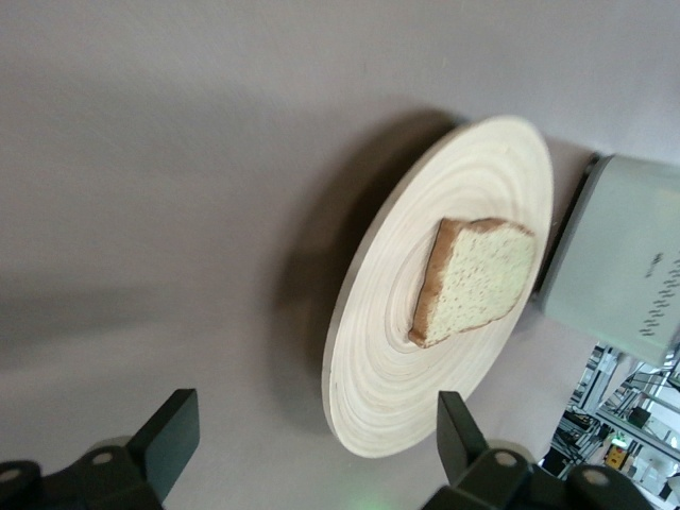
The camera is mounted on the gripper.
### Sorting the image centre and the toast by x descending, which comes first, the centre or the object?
the object

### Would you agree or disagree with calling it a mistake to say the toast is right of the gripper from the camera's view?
disagree

